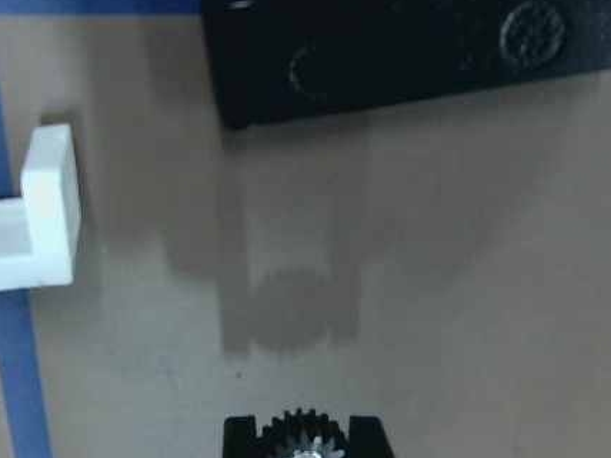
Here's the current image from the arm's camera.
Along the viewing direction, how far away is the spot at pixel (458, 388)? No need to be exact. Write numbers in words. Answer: Eight inches
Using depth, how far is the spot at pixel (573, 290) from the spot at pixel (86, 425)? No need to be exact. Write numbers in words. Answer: Five inches
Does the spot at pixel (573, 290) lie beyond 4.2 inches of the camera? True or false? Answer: True
